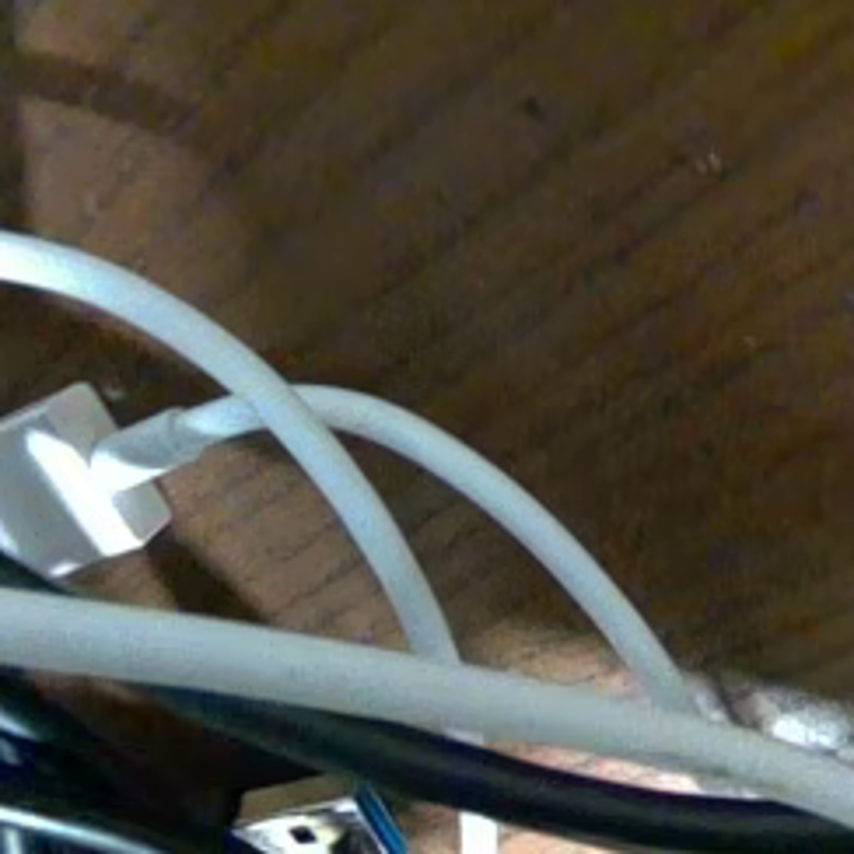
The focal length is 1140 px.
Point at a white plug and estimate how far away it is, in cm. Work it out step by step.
Pixel: (78, 519)
Endpoints: (24, 408), (99, 558)
Span in the image = sqrt((99 - 24)^2 + (558 - 408)^2) = 168 px
True span ≈ 1.4 cm
Depth = focal length * true span / span in the image = 1140 * 1.4 / 168 = 9.5 cm
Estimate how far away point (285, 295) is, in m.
0.085
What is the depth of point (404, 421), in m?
0.083
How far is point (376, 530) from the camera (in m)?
0.082
